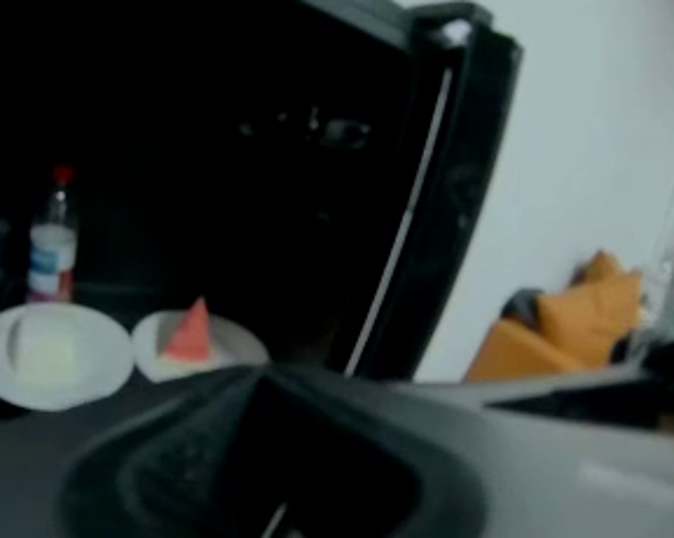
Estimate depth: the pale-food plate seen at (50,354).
About 25.0 centimetres
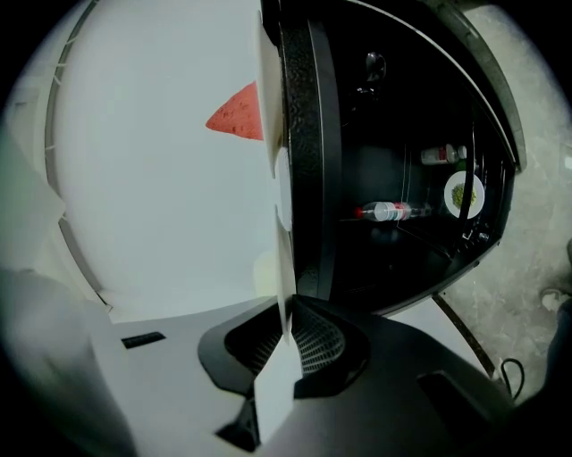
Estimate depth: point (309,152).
About 7.6 centimetres
